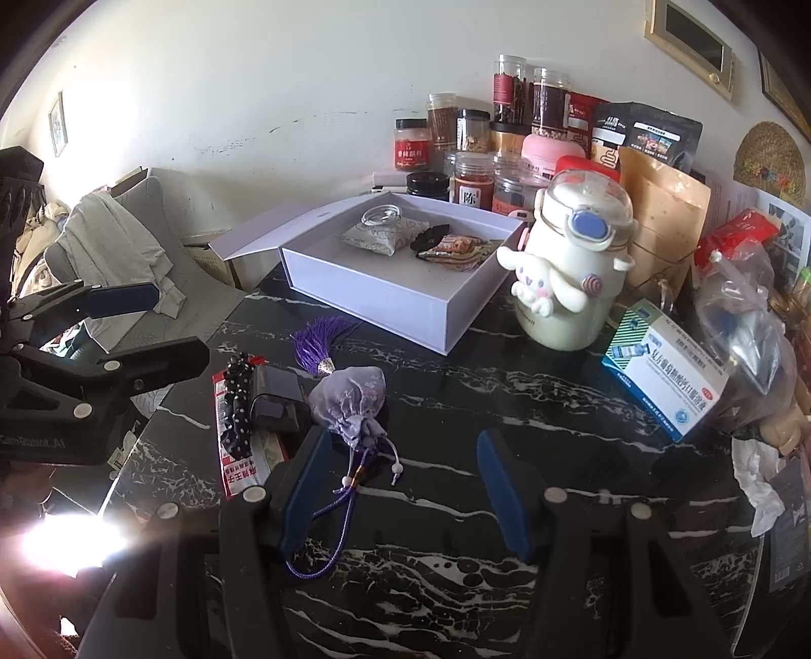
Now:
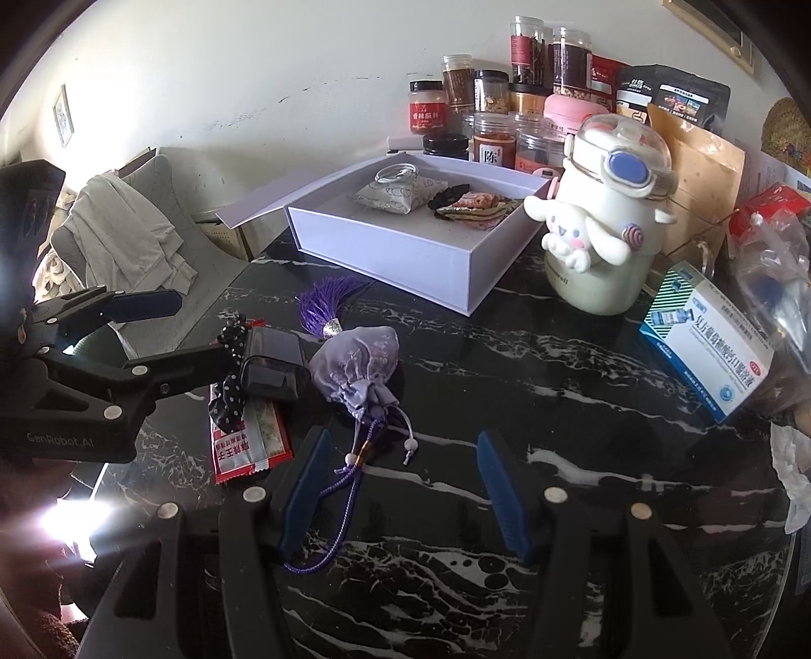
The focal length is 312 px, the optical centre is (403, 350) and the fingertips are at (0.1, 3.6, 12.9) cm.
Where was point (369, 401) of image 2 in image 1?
[362, 433]
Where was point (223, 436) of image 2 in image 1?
[232, 462]
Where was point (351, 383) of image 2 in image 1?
[346, 418]
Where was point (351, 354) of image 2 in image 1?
[346, 393]
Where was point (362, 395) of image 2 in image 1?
[356, 428]
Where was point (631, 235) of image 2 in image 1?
[590, 284]
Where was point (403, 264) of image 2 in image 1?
[387, 308]
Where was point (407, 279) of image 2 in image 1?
[391, 321]
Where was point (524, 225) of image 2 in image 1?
[497, 271]
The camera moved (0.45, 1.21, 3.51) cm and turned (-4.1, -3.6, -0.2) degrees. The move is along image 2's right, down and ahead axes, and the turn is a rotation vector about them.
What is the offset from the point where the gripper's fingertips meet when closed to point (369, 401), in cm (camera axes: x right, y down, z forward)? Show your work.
In image 1: (362, 433)
Lens distortion: small
With the camera's turn undone = (362, 433) rotated by (4.1, 3.6, 0.2) degrees = (382, 409)
Shift in x = 382 - 369 = 13 px
Pixels from centre = 382 - 403 = -21 px
Depth = (focal length × move right - pixels from centre × move ahead) / shift = (312 × 0.45 - (-21) × 3.51) / 13 = (140.4 - (-73.71)) / 13 = 214.11 / 13 = 16.5 cm
Right of the camera = (x - centre x) × depth / focal length = (369 - 403) × 16.5 / 312 = -1.8 cm
Down from the camera = (y - centre y) × depth / focal length = (401 - 350) × 16.5 / 312 = 2.7 cm
Offset = (right, down, depth) - fingertips = (-1.8, 2.7, 16.5) - (0.1, 3.6, 12.9) = (-1.9, -0.9, 3.6) cm
Between the fingers? no
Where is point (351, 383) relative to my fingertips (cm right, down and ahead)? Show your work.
In image 1: (346, 418)
Lens distortion: small
With the camera's turn undone = (346, 418) rotated by (4.1, 3.6, 0.2) degrees = (366, 394)
Shift in x = 366 - 351 = 15 px
Pixels from centre = 366 - 403 = -37 px
Depth = (focal length × move right - pixels from centre × move ahead) / shift = (312 × 0.45 - (-37) × 3.51) / 15 = (140.4 - (-129.87)) / 15 = 270.27 / 15 = 18.0 cm
Right of the camera = (x - centre x) × depth / focal length = (351 - 403) × 18.0 / 312 = -3.0 cm
Down from the camera = (y - centre y) × depth / focal length = (383 - 350) × 18.0 / 312 = 1.9 cm
Offset = (right, down, depth) - fingertips = (-3.0, 1.9, 18.0) - (0.1, 3.6, 12.9) = (-3.1, -1.7, 5.1) cm
Between the fingers? no
